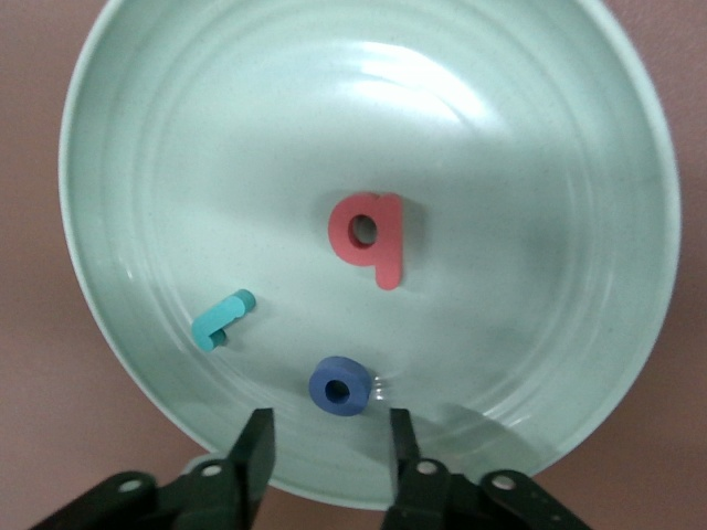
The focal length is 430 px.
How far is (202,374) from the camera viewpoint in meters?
0.179

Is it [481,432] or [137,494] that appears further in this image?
[481,432]

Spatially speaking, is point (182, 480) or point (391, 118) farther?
point (391, 118)

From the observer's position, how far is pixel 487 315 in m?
0.148

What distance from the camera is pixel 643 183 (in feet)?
0.362

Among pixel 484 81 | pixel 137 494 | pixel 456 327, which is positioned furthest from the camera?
pixel 456 327

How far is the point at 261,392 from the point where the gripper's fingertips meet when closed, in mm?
36

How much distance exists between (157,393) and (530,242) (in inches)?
6.04

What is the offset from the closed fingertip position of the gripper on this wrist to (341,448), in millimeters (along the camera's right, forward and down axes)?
(4, 8, 10)

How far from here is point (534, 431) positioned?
14.3 centimetres

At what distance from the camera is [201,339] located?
17.6cm

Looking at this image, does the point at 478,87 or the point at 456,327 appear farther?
the point at 456,327

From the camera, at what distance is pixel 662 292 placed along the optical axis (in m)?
0.114

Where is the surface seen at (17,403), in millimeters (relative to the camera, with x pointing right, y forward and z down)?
(-191, 239, 75)

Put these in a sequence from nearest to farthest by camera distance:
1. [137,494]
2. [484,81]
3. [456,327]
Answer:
[137,494] → [484,81] → [456,327]

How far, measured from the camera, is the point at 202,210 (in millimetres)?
164

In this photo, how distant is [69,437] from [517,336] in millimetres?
246

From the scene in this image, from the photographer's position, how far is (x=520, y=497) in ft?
0.332

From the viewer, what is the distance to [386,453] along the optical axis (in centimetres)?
16.8

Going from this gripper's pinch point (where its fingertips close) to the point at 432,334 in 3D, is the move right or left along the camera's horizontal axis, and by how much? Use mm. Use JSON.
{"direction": "right", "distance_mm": 38}

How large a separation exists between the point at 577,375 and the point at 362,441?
0.084m

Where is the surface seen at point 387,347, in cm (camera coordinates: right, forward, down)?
(1.1, 16.3, 2.9)

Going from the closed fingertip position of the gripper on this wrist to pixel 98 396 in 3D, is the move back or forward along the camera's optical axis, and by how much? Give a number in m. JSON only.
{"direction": "forward", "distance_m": 0.056}

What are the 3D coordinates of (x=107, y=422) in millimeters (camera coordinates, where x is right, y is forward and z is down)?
(-132, 225, 81)

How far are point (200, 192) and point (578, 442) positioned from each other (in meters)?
0.155

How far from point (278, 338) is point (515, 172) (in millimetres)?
108

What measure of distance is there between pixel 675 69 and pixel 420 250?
8.8 centimetres
